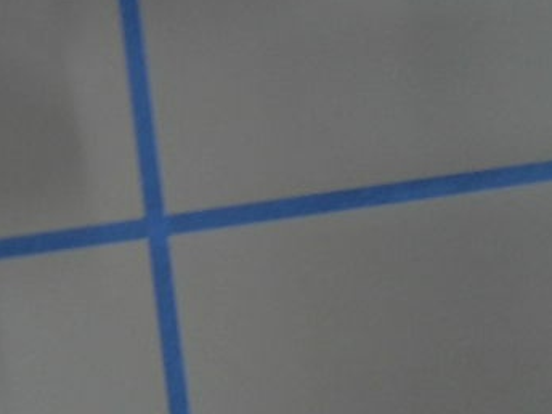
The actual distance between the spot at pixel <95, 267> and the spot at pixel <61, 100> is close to 0.082 m.
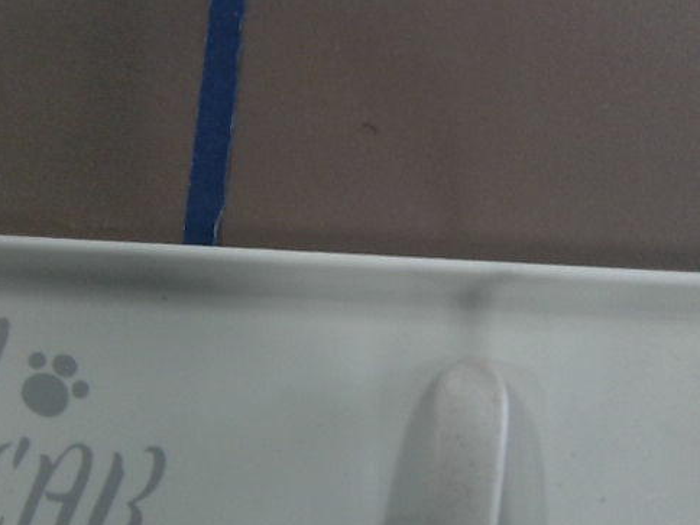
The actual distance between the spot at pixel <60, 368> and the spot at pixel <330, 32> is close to 0.109 m.
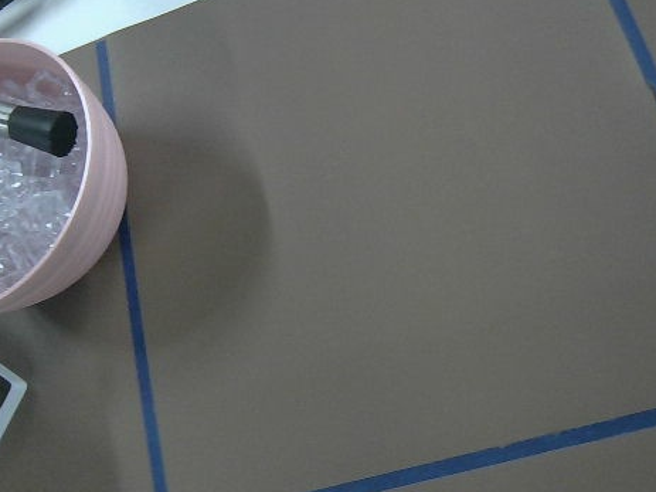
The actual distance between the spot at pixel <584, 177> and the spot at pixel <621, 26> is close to 0.111 m.
